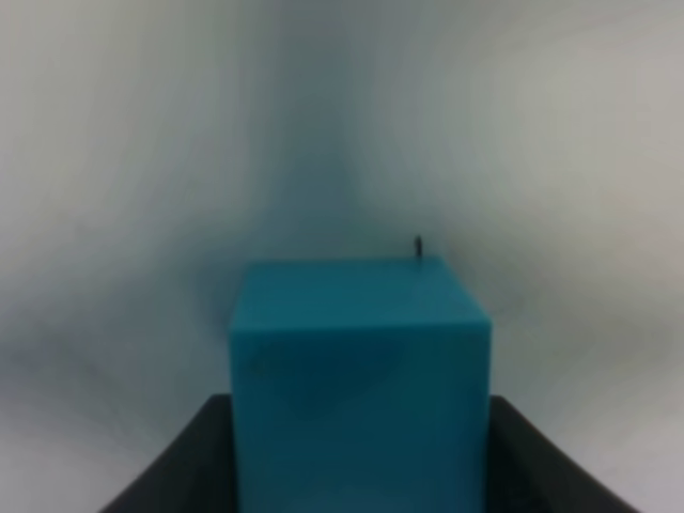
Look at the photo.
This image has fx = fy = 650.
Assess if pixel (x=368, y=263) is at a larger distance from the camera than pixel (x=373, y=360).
Yes.
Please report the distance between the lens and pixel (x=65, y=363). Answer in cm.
Pixel (x=65, y=363) sits 14.2 centimetres from the camera.
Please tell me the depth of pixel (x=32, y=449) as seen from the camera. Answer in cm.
Pixel (x=32, y=449) sits 14.7 centimetres from the camera.
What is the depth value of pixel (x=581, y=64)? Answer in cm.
The distance between the lens and pixel (x=581, y=64) is 13.1 centimetres.
